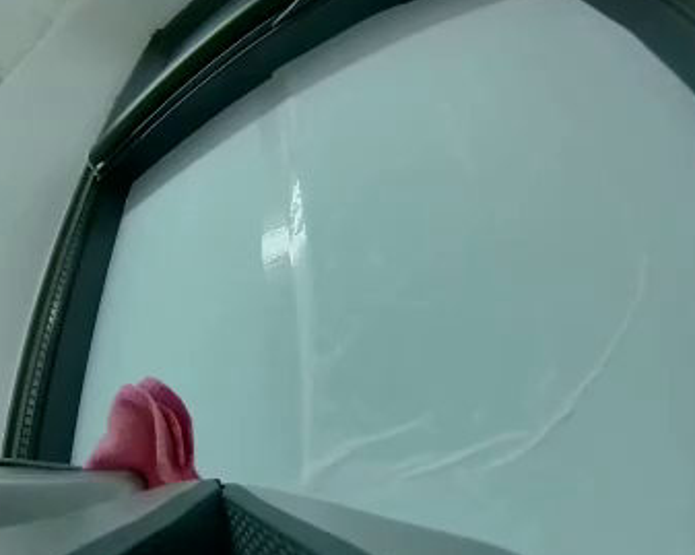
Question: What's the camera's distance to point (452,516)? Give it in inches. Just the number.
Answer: 6.3

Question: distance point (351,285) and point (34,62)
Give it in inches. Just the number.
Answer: 38.1

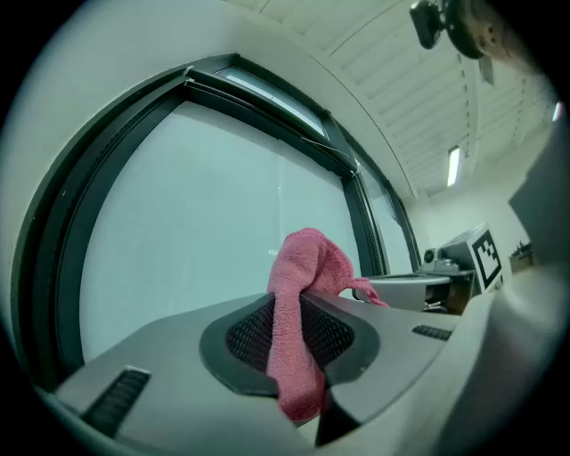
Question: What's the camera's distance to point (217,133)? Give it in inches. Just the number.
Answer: 13.0

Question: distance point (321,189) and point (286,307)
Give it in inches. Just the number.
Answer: 21.0

